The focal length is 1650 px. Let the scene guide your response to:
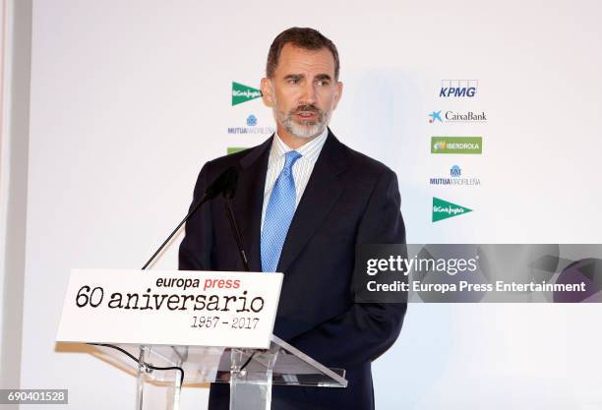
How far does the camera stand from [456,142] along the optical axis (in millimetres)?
7789

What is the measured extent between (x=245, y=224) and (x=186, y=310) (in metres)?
2.58

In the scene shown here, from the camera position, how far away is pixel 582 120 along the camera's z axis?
7684 millimetres

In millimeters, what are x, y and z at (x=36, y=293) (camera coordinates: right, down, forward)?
(-1323, 443, 8242)

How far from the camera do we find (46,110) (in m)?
8.39

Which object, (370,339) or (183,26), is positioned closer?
(370,339)

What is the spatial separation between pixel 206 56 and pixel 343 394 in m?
2.39

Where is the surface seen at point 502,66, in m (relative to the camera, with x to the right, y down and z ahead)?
(0.95, -0.66, 7.81)

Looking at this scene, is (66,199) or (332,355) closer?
(332,355)

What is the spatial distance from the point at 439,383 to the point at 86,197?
6.69ft

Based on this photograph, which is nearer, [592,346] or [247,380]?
[247,380]

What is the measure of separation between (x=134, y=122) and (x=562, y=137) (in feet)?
7.04

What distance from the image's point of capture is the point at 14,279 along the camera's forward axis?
8.31 metres

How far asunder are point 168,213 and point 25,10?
4.48 feet

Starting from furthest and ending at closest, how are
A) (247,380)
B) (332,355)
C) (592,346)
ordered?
1. (592,346)
2. (332,355)
3. (247,380)

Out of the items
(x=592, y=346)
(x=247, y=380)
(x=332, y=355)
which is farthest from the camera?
(x=592, y=346)

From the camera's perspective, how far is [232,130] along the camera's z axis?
320 inches

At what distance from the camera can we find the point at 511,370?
7512mm

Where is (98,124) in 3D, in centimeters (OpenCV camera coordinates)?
(-102, -41, 834)

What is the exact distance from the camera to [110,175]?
8281 millimetres

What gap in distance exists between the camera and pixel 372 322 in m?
6.29

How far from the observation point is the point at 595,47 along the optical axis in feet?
25.3

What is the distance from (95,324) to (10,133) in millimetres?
3951
